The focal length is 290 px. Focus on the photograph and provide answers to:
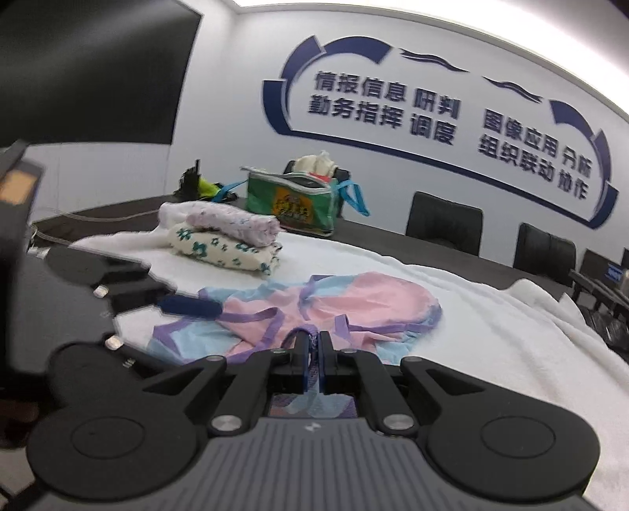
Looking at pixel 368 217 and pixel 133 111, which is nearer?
pixel 133 111

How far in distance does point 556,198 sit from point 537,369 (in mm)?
2868

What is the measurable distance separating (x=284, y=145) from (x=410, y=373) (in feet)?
9.565

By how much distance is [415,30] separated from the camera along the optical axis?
80.21 inches

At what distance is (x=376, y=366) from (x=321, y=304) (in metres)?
0.320

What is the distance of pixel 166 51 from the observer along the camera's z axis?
6.047 feet

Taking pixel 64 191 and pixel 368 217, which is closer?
pixel 64 191

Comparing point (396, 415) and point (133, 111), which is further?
point (133, 111)

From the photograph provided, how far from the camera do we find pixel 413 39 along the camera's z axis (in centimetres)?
207.9

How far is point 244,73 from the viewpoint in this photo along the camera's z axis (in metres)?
2.584

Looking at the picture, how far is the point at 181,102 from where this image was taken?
2.307 m

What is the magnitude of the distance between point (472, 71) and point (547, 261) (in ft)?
6.404

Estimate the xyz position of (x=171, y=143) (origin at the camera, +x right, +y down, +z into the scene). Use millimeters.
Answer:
(-1350, -1172, 2411)

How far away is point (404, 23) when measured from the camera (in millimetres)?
2043

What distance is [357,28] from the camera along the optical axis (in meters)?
2.177

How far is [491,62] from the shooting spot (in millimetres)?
1932

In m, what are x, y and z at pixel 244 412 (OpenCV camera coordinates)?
(-0.016, 0.034, 0.061)

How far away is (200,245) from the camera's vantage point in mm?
477

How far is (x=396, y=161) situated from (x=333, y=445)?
8.997ft

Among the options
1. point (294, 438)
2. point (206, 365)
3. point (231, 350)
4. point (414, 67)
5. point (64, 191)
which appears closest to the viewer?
point (294, 438)

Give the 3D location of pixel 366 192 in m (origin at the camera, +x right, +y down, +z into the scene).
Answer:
(0.493, -0.683, 2.640)

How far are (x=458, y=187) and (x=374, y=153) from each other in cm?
84.1

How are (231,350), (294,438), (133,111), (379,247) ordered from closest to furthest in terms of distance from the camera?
(294,438)
(231,350)
(379,247)
(133,111)
